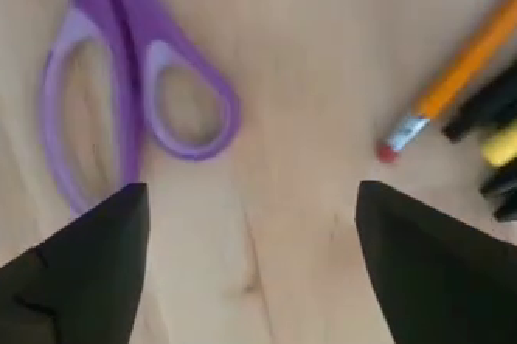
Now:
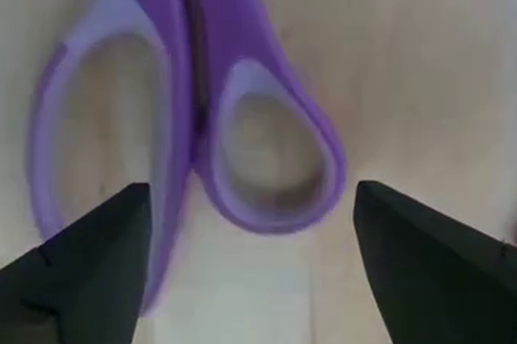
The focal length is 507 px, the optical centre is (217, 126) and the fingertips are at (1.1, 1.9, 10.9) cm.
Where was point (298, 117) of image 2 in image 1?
[198, 76]
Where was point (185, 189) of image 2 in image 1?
[139, 138]
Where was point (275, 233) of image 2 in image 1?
[203, 158]
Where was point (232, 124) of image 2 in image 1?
[161, 87]
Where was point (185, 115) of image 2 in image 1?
[127, 84]
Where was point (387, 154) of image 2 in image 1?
[267, 93]
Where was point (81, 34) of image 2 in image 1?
[60, 43]
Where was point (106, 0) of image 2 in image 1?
[71, 19]
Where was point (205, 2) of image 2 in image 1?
[129, 11]
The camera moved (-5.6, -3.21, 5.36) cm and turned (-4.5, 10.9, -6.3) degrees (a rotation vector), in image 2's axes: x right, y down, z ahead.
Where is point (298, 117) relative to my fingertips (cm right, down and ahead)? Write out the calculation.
In image 1: (198, 76)
Lens distortion: small
With the camera's turn undone = (198, 76) rotated by (4.5, -10.9, 6.3) degrees = (107, 26)
Shift in x = 107 - 298 = -191 px
Pixels from centre = 107 - 217 = -110 px
Depth = (focal length * move right - pixels from centre * move ahead) / shift = (507 * (-5.6) - (-110) * 5.36) / (-191) = (-2839.2 - (-589.6)) / (-191) = -2249.6 / (-191) = 11.8 cm
Right of the camera = (x - centre x) * depth / focal length = (298 - 217) * 11.8 / 507 = 1.9 cm
Down from the camera = (y - centre y) * depth / focal length = (117 - 126) * 11.8 / 507 = -0.2 cm
Offset = (right, down, depth) - fingertips = (1.9, -0.2, 11.8) - (1.1, 1.9, 10.9) = (0.8, -2.1, 0.9) cm
Between the fingers? no
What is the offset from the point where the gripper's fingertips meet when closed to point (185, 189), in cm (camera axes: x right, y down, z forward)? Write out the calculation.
In image 1: (139, 138)
Lens distortion: small
With the camera's turn undone = (139, 138) rotated by (4.5, -10.9, 6.3) degrees = (37, 83)
Shift in x = 37 - 185 = -148 px
Pixels from centre = 37 - 217 = -180 px
Depth = (focal length * move right - pixels from centre * move ahead) / shift = (507 * (-5.6) - (-180) * 5.36) / (-148) = (-2839.2 - (-964.8)) / (-148) = -1874.4 / (-148) = 12.7 cm
Right of the camera = (x - centre x) * depth / focal length = (185 - 217) * 12.7 / 507 = -0.8 cm
Down from the camera = (y - centre y) * depth / focal length = (189 - 126) * 12.7 / 507 = 1.6 cm
Offset = (right, down, depth) - fingertips = (-0.8, 1.6, 12.7) - (1.1, 1.9, 10.9) = (-1.9, -0.3, 1.8) cm
Between the fingers? no
